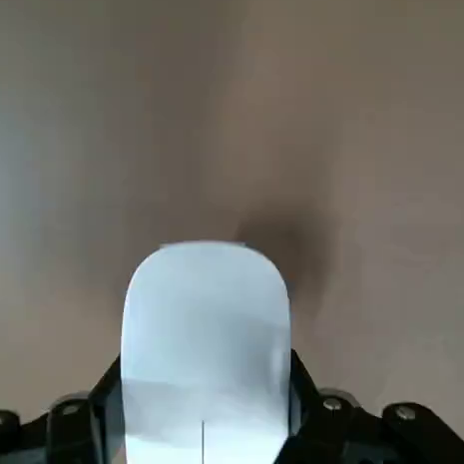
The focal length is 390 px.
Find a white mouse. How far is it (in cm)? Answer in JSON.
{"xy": [206, 341], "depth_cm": 12.7}
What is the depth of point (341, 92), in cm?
15.3
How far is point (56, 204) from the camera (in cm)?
17.9
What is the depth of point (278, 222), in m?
0.167
